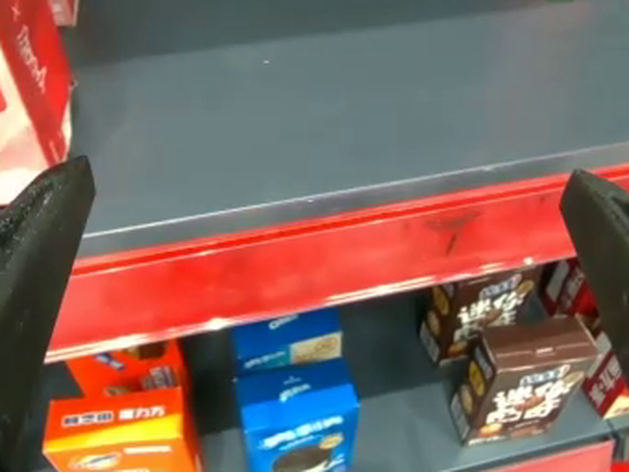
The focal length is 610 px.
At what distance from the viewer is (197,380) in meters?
0.63

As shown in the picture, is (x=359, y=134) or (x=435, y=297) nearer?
(x=359, y=134)

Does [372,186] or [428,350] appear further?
[428,350]

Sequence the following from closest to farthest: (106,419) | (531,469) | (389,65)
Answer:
1. (389,65)
2. (106,419)
3. (531,469)

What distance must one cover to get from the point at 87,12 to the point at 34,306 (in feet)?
1.01

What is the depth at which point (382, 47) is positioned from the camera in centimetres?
33.3

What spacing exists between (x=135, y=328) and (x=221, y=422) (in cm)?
39.2

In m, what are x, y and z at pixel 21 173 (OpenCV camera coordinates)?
(-0.116, -0.025, 0.234)

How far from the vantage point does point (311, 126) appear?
28.5 cm

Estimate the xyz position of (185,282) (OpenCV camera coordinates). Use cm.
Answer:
(-5.2, 1.9, 24.3)

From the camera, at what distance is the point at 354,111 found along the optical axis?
29.4cm

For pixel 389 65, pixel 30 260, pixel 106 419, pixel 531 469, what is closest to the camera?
pixel 30 260

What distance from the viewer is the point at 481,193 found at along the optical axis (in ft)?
0.87

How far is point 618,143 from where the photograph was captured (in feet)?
0.93

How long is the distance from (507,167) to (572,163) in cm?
3.3

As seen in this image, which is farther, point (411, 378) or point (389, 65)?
point (411, 378)

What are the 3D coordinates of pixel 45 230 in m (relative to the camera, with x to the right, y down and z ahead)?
(-0.047, -0.001, 0.102)

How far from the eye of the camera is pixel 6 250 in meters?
0.10

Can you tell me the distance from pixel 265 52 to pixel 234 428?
40.7 cm

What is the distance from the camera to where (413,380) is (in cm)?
64.9

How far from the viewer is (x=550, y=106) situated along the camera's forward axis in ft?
0.99

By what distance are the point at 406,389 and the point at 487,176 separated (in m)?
0.42

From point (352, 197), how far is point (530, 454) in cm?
46.3
